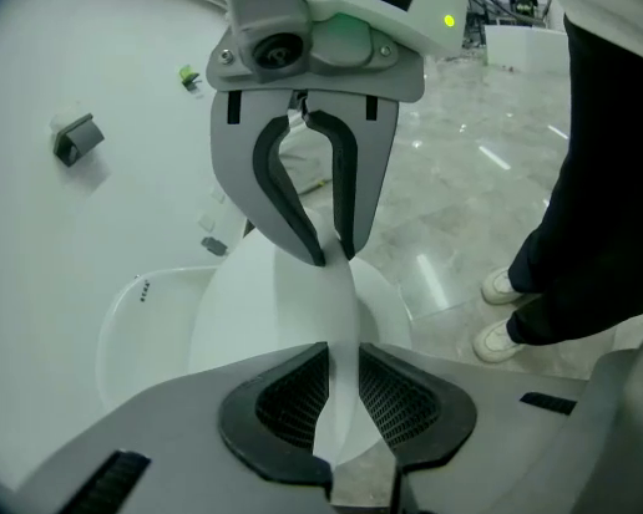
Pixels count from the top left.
The z-distance from the camera to the surface at 323,95 is 7 cm.
From where the picture was taken, the surface at 192,321 is about 38 cm away.
Of the surface at 495,179 and the surface at 344,120, the more distant from the viewpoint is the surface at 495,179.
The estimated depth of the surface at 258,215 from the camera is 11 cm.
Measured from the camera, the surface at 344,244 is 13 cm away.
The surface at 259,90 sits 7 cm from the camera.
